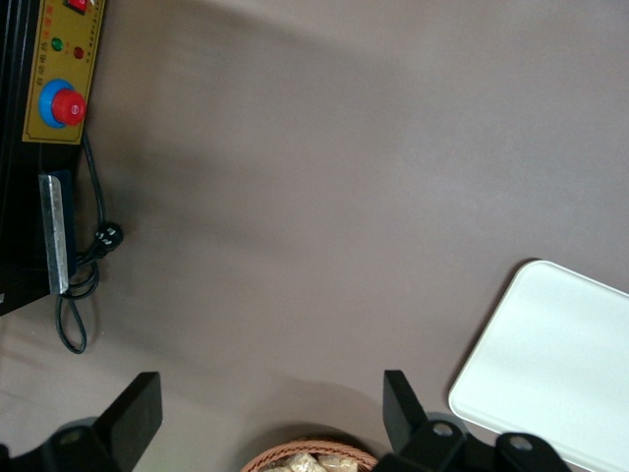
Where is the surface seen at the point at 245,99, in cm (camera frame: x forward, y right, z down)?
(48.5, -9.2, -18.0)

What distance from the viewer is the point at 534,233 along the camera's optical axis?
1.637 feet

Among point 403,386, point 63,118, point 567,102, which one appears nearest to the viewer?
point 403,386

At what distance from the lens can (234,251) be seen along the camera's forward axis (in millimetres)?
525

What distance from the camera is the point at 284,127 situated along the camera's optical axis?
0.489 metres

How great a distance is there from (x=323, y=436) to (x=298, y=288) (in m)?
0.235

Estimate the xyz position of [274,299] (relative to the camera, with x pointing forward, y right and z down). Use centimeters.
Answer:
(53.6, -6.0, 8.2)

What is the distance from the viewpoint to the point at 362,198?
1.646 ft

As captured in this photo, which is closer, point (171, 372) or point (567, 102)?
point (567, 102)

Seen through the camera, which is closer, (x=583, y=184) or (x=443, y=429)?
(x=443, y=429)

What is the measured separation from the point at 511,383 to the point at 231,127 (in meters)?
0.526

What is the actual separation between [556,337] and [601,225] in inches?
6.37

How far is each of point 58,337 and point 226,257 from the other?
298 millimetres

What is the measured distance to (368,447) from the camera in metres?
0.578

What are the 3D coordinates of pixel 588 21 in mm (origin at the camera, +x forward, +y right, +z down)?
(451, 321, -260)

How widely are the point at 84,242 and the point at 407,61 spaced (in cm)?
49.8

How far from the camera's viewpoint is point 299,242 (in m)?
0.517

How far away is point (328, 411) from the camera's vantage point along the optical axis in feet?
1.859

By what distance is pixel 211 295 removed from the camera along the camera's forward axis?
0.541m

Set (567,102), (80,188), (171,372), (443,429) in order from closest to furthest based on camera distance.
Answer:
(443,429) < (567,102) < (80,188) < (171,372)

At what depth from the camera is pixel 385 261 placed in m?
0.517

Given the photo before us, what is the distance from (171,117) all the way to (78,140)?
0.123 m

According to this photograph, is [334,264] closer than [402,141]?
No
